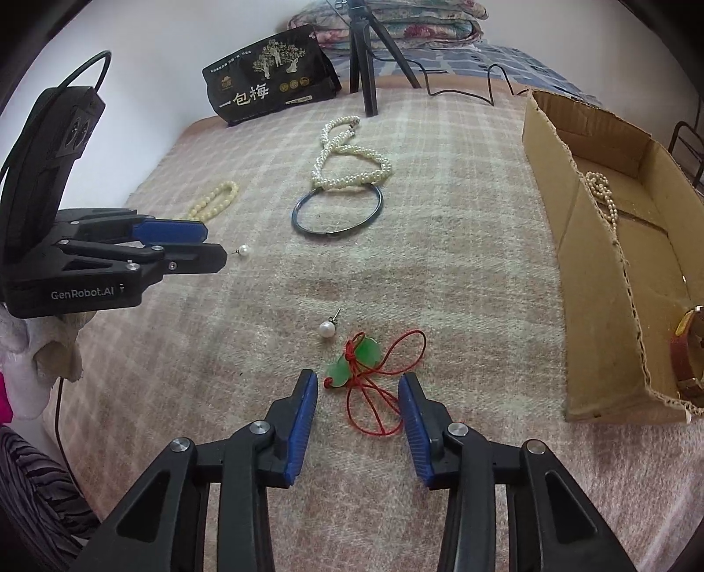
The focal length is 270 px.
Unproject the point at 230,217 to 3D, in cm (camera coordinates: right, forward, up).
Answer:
(-11.7, 22.8, 8.3)

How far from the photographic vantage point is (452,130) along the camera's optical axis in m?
0.23

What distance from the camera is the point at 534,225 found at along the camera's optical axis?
0.493 ft

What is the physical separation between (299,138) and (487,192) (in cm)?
23.2

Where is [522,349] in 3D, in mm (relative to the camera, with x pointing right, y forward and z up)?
(86, 118, -23)

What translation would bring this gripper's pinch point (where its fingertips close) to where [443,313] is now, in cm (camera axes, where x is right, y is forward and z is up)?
(4.6, 0.8, 3.2)

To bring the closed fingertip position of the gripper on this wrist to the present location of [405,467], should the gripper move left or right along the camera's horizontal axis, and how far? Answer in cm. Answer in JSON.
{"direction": "right", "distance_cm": 2.2}

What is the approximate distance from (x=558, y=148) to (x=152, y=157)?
69.5 centimetres

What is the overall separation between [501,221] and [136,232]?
249 millimetres

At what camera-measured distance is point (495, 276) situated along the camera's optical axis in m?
0.14

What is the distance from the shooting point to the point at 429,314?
0.14 metres

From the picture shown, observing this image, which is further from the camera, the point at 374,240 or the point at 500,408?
the point at 374,240

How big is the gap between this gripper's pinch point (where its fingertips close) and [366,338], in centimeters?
2.3

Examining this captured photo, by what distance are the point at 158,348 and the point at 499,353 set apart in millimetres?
236

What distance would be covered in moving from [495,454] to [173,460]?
90mm

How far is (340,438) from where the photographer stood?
0.12 meters

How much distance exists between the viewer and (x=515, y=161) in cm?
18.7

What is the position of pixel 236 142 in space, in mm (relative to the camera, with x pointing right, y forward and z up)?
(-182, 336, 252)

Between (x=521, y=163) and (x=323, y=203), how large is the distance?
0.18 meters

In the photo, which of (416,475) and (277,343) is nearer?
(416,475)

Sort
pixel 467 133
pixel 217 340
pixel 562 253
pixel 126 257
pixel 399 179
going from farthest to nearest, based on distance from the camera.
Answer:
pixel 467 133 > pixel 399 179 > pixel 217 340 > pixel 562 253 > pixel 126 257

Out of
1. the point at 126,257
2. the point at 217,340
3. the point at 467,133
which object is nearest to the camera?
the point at 126,257

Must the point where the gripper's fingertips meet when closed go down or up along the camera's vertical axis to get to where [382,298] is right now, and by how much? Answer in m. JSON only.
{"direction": "up", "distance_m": 0.040}

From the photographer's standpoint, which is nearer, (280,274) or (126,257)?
(126,257)

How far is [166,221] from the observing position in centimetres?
15.3

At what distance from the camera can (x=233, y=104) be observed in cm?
36.1

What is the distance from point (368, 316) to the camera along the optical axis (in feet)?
0.48
